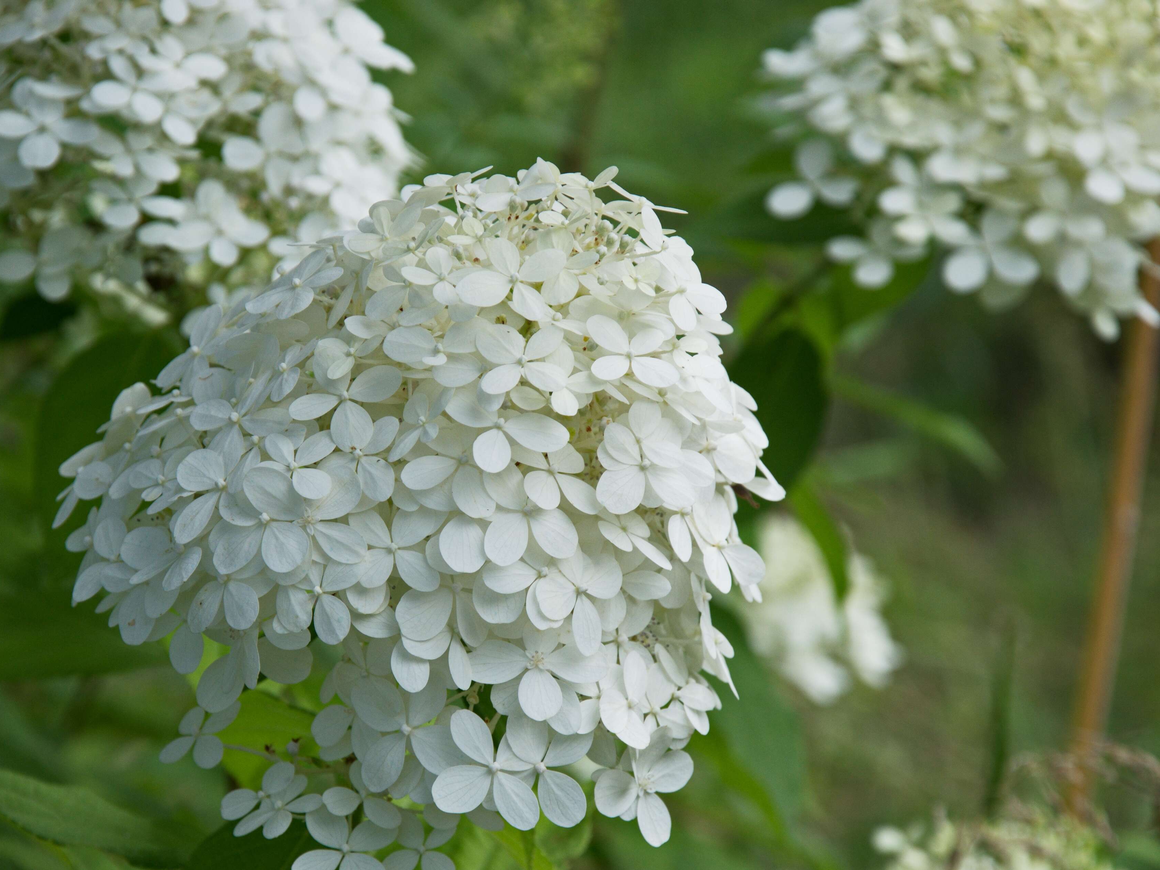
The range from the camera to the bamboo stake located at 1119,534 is 735 mm.
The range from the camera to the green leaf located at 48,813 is 419 mm.
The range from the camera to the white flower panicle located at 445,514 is 387 mm.
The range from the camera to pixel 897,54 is 586 mm.
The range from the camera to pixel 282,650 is 395 mm.
